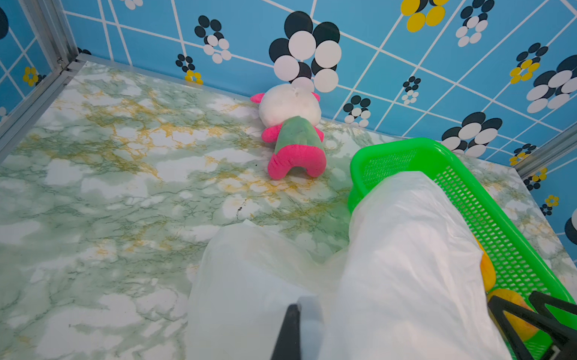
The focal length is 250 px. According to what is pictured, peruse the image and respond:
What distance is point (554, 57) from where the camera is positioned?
495 millimetres

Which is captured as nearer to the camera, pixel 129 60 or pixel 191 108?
pixel 191 108

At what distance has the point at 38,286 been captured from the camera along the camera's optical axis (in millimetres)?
294

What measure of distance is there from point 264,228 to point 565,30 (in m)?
0.67

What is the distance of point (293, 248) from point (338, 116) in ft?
1.18

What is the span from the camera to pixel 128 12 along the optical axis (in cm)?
45.9

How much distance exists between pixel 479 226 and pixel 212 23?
0.61 m

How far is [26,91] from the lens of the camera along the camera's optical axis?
458 millimetres

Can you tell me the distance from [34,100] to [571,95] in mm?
1113

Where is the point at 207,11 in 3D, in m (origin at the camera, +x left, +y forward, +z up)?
(0.145, 0.454, 0.287)

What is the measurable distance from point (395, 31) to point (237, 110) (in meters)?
0.34

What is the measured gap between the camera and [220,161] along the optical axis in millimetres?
447

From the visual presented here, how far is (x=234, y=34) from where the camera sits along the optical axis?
485 mm

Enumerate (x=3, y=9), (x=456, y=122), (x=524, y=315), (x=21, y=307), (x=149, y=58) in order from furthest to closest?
(x=456, y=122)
(x=149, y=58)
(x=3, y=9)
(x=21, y=307)
(x=524, y=315)

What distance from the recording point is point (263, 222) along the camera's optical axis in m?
0.41

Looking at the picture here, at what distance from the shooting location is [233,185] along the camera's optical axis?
1.407 ft

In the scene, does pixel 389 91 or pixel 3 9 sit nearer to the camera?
pixel 3 9

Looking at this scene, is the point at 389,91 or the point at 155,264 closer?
the point at 155,264

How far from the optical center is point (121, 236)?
0.34 meters

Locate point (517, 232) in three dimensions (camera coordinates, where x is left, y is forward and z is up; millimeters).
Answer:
(-386, 411, -84)

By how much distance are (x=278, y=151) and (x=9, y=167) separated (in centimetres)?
36.4

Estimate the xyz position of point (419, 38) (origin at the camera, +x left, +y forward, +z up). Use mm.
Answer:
(-258, 481, 261)

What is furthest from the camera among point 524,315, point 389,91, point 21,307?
point 389,91
